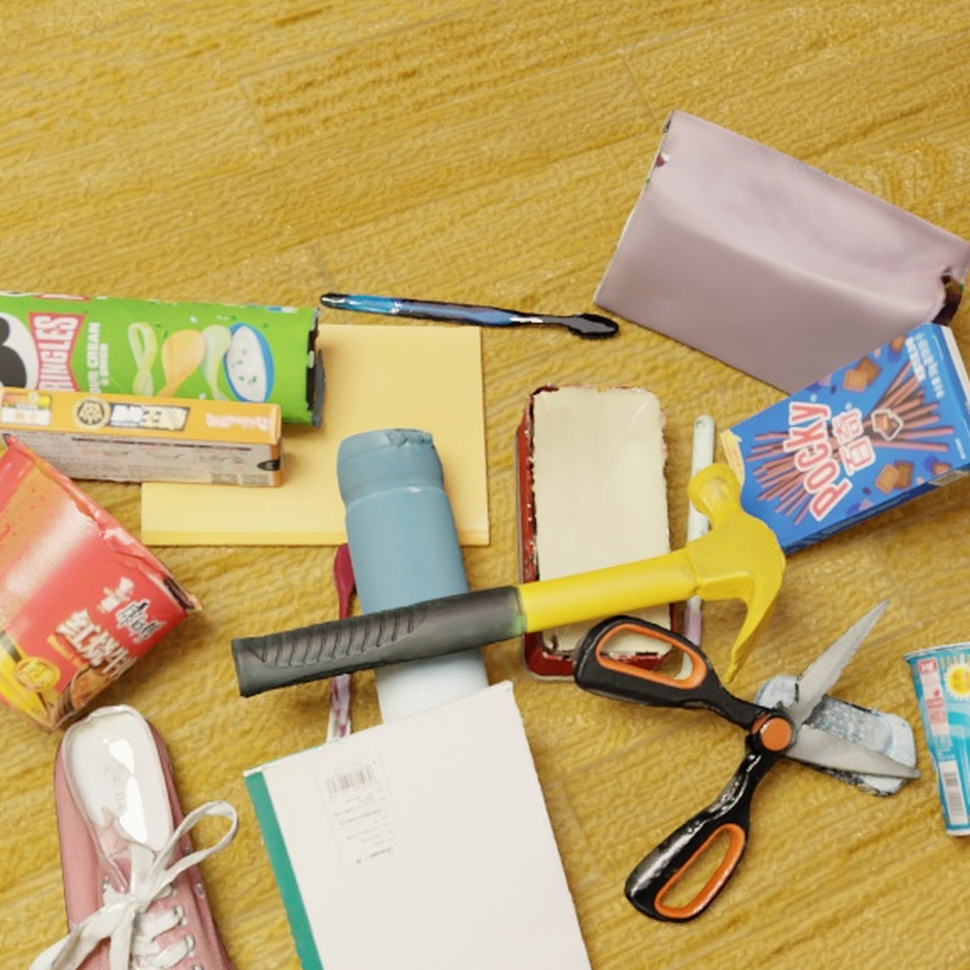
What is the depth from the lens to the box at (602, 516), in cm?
90.6
